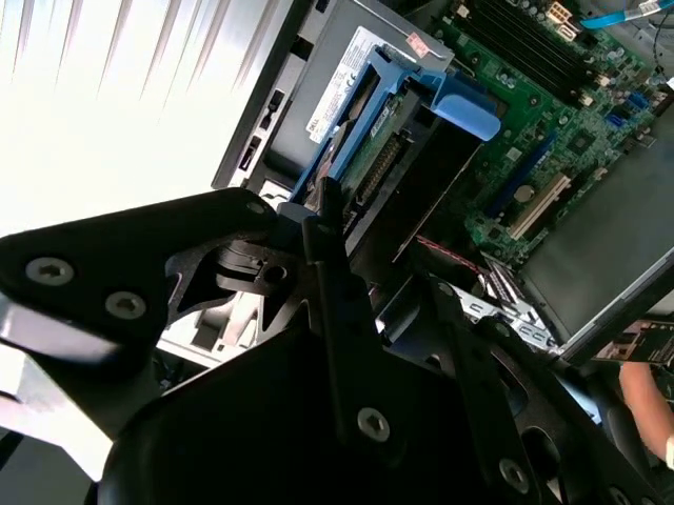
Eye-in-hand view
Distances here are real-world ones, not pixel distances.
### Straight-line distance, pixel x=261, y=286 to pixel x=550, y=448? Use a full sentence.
The vector from pixel x=261, y=286 to pixel x=550, y=448 has a length of 82 millimetres.

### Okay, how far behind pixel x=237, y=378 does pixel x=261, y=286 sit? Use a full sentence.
The range offset of pixel x=261, y=286 beyond pixel x=237, y=378 is 44 millimetres.

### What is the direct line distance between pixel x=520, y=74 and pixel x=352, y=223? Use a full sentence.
Taking depth into account, pixel x=520, y=74 and pixel x=352, y=223 are 347 millimetres apart.

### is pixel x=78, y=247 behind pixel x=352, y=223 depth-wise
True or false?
false

